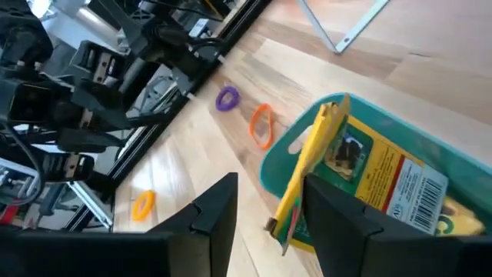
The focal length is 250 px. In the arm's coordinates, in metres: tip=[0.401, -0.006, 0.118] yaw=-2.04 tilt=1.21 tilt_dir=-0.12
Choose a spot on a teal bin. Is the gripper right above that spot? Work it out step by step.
Teal bin: pixel (469, 174)
Where the gripper would land: (380, 252)
Gap right in the picture ≈ 0.070 m
Gap up in the picture ≈ 0.015 m
Picture right, in the arm's axes = (cos(yaw), sin(yaw)) = (cos(-2.04), sin(-2.04)) = (-0.452, -0.892)
Picture up, in the arm's axes = (-sin(yaw), cos(yaw)) = (0.892, -0.452)
Move = gap right * picture right + gap up * picture up = 0.070 * (-0.452, -0.892) + 0.015 * (0.892, -0.452) = (-0.018, -0.069) m
Target = tip + move = (0.401, -0.006) + (-0.018, -0.069) = (0.383, -0.075) m
Distance to move = sqrt((-0.018)^2 + (-0.069)^2) = 0.071 m
Lined up (within 0.02 m)? 0.071 >= 0.02, so no
